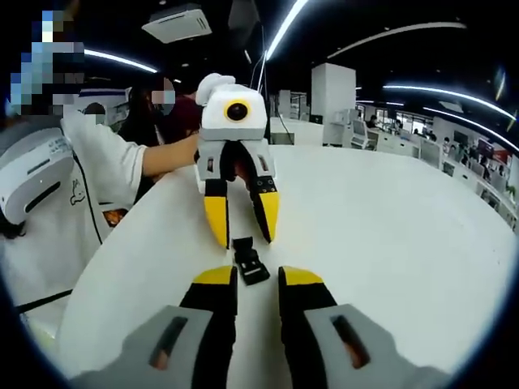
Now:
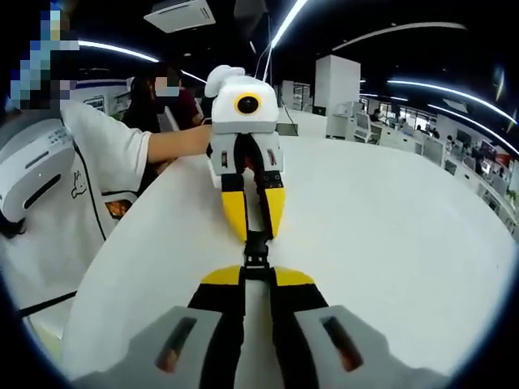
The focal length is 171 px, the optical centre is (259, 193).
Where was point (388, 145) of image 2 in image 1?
[386, 150]
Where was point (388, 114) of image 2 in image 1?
[385, 120]
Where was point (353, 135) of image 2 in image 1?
[350, 142]
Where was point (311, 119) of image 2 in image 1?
[308, 128]
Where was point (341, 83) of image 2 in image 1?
[337, 90]
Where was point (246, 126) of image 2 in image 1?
[236, 132]
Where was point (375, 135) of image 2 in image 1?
[372, 141]
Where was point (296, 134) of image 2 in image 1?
[292, 142]
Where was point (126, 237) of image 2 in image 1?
[120, 243]
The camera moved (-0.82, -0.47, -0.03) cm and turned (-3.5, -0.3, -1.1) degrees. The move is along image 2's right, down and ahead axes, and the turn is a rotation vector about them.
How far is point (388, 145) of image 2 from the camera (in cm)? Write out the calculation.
In image 1: (386, 150)
Lens distortion: too large to triangulate
Estimated depth ≈ 215.9 cm
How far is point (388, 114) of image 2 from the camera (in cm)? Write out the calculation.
In image 1: (385, 120)
Lens distortion: too large to triangulate
Estimated depth ≈ 372.9 cm
